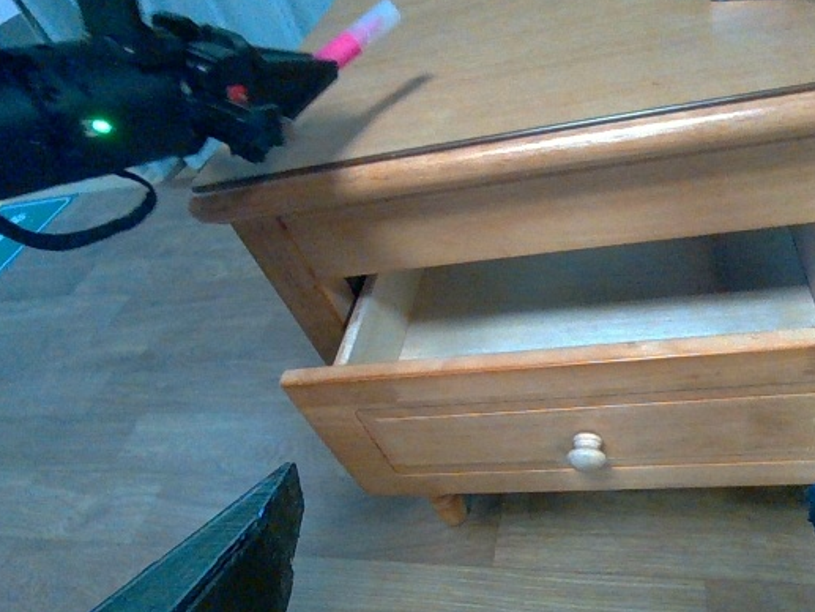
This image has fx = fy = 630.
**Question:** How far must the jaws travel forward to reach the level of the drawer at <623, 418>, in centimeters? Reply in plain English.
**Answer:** For the fingertips to be even with the drawer at <623, 418>, the arm must advance 22.1 centimeters.

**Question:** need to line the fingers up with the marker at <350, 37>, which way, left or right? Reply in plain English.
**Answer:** From the hand's current position, the marker at <350, 37> is to the left.

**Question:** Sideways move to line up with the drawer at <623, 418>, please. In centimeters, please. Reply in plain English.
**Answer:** To line the gripper up with the drawer at <623, 418>, it needs to move 6.6 centimeters right.

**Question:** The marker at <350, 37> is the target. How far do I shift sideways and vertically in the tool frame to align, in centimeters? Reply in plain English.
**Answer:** The sideways and vertical offset from the gripper's axis to the marker at <350, 37> is 9.3 centimeters left and 4.0 centimeters up.

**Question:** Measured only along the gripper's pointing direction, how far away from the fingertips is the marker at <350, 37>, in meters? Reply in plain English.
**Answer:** The along-axis distance from the fingertips to the marker at <350, 37> works out to 0.325 meters.

